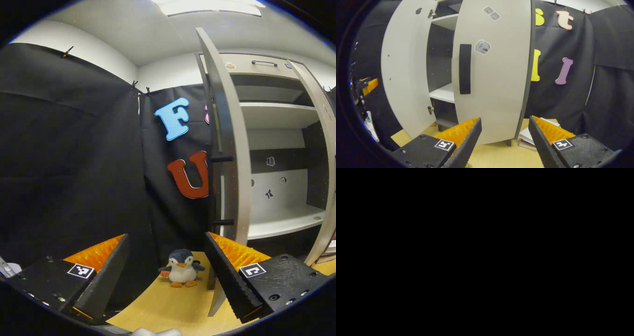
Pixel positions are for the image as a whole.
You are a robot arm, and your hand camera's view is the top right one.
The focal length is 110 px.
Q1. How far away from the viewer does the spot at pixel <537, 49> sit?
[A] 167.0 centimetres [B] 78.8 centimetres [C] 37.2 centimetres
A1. [B] 78.8 centimetres

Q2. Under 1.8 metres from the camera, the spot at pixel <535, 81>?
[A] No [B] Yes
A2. [B] Yes

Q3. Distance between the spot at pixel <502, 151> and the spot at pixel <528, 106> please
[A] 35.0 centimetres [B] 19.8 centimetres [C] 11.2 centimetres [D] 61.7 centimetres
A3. [D] 61.7 centimetres

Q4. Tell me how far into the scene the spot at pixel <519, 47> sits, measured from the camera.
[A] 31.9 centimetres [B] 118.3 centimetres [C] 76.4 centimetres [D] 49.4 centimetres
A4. [A] 31.9 centimetres

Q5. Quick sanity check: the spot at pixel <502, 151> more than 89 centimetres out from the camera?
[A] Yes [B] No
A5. [B] No

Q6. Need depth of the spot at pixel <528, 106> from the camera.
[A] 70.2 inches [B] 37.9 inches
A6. [B] 37.9 inches

